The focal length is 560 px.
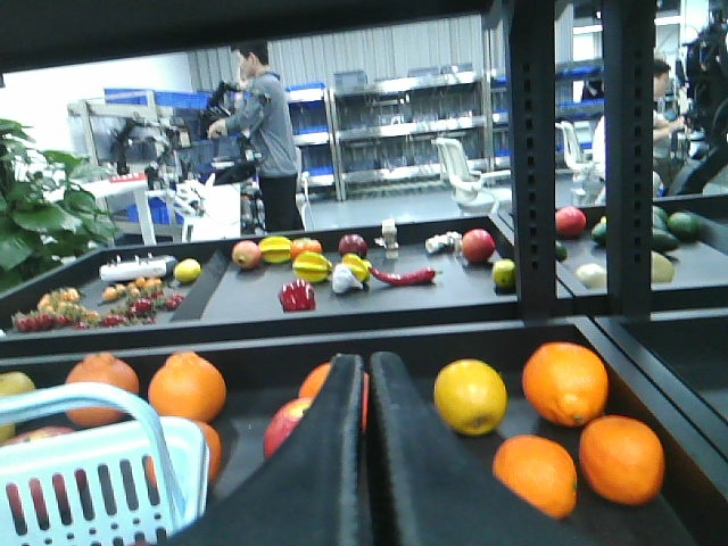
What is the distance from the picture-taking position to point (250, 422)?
0.771 metres

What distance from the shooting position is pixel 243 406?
0.813 metres

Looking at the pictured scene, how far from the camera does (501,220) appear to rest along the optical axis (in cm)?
144.8

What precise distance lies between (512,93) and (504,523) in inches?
29.44

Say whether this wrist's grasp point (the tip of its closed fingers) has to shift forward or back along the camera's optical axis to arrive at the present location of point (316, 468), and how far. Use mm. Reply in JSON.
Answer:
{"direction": "back", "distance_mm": 44}

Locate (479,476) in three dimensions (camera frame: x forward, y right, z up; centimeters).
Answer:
(7.6, 1.6, -2.9)

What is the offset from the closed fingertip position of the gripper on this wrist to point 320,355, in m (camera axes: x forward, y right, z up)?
(0.726, -0.060, -0.114)

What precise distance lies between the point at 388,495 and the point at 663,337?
0.813 m

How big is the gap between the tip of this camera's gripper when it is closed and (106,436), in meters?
0.417

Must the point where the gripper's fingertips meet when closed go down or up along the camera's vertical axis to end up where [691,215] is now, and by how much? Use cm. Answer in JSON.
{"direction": "up", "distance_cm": 13.1}

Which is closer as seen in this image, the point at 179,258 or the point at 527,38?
the point at 527,38

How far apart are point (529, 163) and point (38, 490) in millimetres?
657

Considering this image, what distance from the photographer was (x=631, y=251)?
77.6 cm

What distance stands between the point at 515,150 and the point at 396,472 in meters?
0.745

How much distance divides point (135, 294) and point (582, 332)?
101.8 centimetres

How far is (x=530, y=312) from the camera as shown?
32.42 inches

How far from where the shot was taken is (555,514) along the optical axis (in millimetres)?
508

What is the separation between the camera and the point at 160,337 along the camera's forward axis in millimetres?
963

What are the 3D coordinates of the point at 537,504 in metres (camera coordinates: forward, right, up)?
(0.505, 0.155, -0.216)

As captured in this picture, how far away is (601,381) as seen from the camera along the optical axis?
64.2 cm

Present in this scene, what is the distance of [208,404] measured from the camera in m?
0.758

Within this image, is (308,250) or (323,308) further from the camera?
(308,250)

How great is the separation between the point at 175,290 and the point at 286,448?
1.386 m

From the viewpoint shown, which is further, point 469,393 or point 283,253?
point 283,253

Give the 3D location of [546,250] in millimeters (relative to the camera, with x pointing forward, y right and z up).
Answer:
(802, 262, 11)

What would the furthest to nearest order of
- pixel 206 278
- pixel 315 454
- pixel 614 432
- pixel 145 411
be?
pixel 206 278
pixel 614 432
pixel 145 411
pixel 315 454

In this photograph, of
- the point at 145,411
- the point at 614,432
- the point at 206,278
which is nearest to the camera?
the point at 145,411
